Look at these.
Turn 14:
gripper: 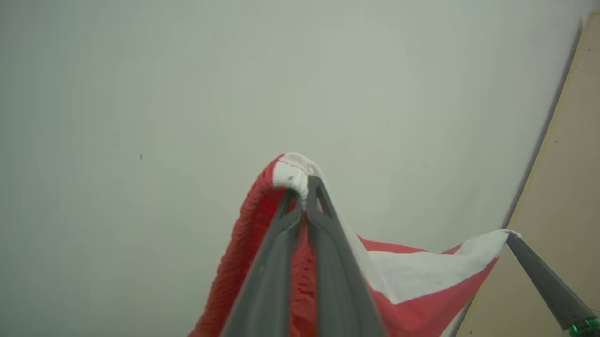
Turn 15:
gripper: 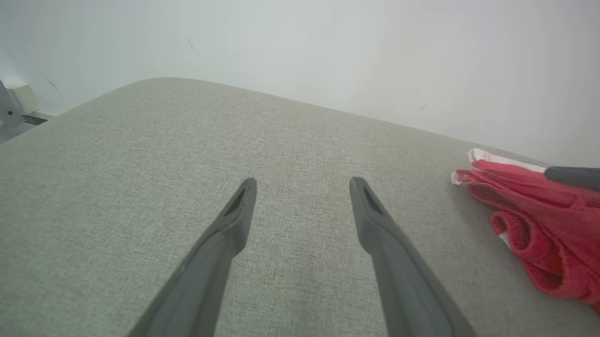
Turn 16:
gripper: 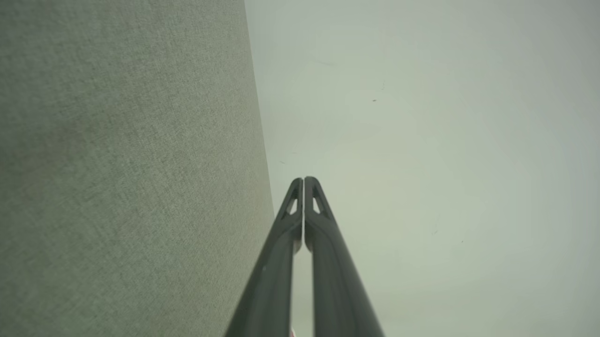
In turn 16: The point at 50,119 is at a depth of 11.3 cm.
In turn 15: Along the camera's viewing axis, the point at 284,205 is 20.9 cm out.
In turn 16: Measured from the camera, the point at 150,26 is 18.0 cm away.
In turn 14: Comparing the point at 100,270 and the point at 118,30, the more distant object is the point at 100,270.
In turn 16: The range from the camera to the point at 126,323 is 15.9 cm.
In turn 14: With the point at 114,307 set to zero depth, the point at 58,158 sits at -7.5 cm.
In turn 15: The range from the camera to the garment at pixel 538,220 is 18.7 cm.
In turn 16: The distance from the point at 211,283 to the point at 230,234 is 7.2 cm.
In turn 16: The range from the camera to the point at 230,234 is 32.5 cm.
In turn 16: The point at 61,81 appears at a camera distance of 11.7 cm.
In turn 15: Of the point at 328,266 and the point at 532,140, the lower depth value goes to the point at 328,266.
